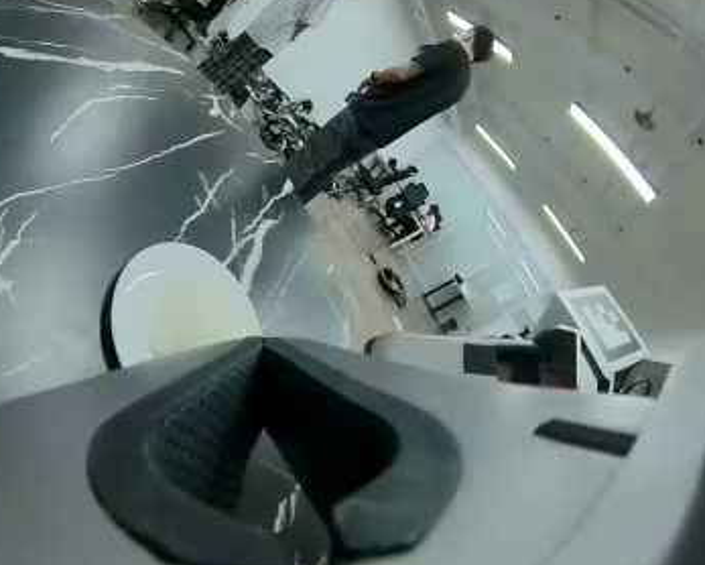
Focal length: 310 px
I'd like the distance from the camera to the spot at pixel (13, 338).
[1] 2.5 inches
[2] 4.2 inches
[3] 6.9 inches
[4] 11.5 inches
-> [2]
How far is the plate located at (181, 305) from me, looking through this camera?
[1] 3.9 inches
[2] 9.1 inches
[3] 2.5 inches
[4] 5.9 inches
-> [2]
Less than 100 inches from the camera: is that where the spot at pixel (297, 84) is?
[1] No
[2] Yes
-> [1]
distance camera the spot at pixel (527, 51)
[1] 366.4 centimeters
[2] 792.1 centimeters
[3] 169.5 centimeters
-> [1]
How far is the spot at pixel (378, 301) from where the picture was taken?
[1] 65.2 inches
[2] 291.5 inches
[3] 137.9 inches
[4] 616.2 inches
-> [3]
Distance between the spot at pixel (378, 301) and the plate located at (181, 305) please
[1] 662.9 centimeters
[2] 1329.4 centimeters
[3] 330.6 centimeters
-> [3]
